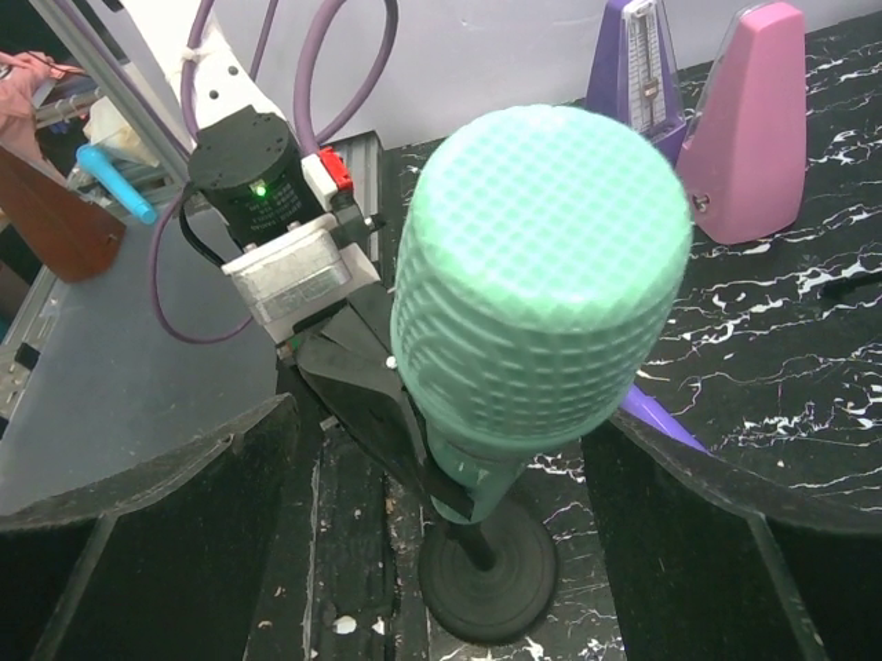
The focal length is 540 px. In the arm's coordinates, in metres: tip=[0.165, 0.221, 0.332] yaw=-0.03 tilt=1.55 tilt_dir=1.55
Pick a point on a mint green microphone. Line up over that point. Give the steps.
Mint green microphone: at (538, 276)
Spot straight below the gripper: (547, 631)
Error right in the picture ~ 0.033 m
Error up in the picture ~ -0.029 m (as if seen from straight overhead; perspective puts the point's pixel above the landing spot)
Picture right, in the arm's axes = (cos(yaw), sin(yaw)) = (cos(-0.03), sin(-0.03)) = (1.000, -0.030)
Picture up, in the arm's axes = (-sin(yaw), cos(yaw)) = (0.030, 1.000)
Move = error right * picture right + error up * picture up = 0.033 * (1.000, -0.030) + (-0.029) * (0.030, 1.000) = (0.032, -0.030) m
New position = tip + move = (0.165, 0.221) + (0.032, -0.030) = (0.197, 0.191) m
Length of the move = sqrt(0.032**2 + (-0.030)**2) = 0.044 m
Already lined up (within 0.02 m)? 0.044 >= 0.02, so no
